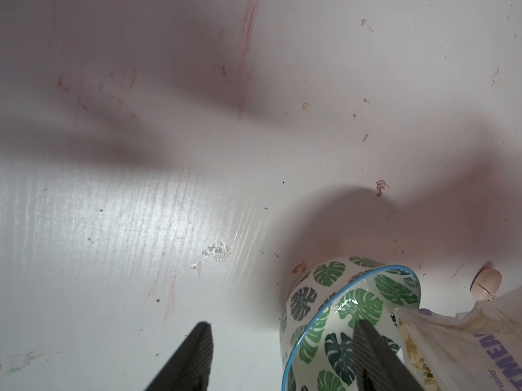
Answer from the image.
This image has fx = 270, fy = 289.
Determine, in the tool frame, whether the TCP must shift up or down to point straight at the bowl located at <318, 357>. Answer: down
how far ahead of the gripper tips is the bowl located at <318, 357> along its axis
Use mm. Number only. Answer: 74
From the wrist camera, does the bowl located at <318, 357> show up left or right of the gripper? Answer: right
